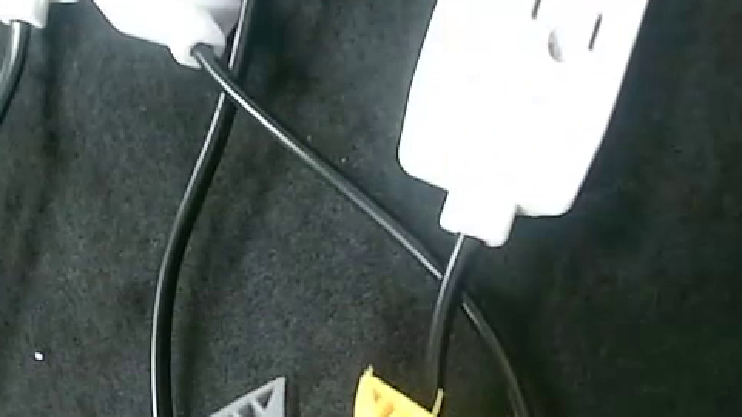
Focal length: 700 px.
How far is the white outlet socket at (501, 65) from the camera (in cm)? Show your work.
Physical span ≈ 3.4 cm
Endpoints: (424, 41), (614, 102)
Span in pixels = √((614 − 424)² + (102 − 41)²) = 200 px
Distance from the camera = focal length × physical span / span in pixels = 700 × 3.4 / 200 = 11.9 cm
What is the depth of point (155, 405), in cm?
16.1
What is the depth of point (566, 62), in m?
0.12
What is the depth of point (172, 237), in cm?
15.8
